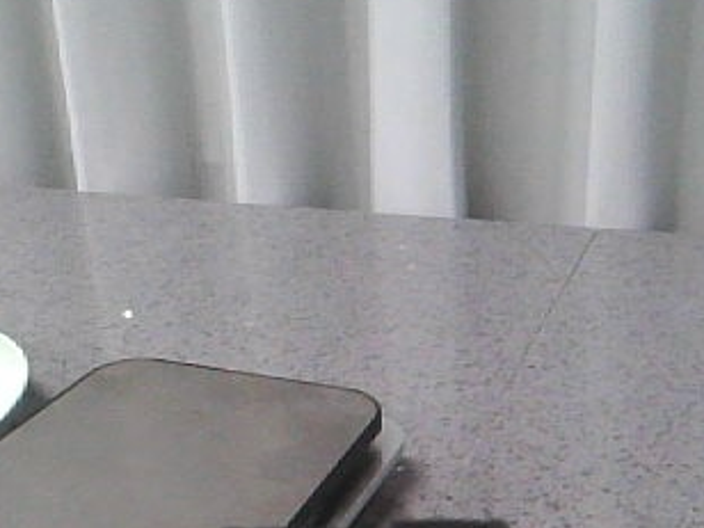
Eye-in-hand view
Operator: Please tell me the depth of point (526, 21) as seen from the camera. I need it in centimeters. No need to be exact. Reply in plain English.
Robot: It's roughly 73 centimeters from the lens.
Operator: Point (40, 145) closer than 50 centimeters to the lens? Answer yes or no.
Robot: no
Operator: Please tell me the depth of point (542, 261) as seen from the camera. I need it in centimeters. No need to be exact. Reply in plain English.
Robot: The camera is 67 centimeters from point (542, 261).
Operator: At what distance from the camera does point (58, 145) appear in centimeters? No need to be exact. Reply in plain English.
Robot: That's 91 centimeters.
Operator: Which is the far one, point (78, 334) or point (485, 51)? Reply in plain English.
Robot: Point (485, 51) is farther.
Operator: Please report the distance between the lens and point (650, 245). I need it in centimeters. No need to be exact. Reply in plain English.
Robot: Its depth is about 69 centimeters.
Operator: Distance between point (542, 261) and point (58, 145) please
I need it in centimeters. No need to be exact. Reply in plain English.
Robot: Roughly 43 centimeters in a straight line.
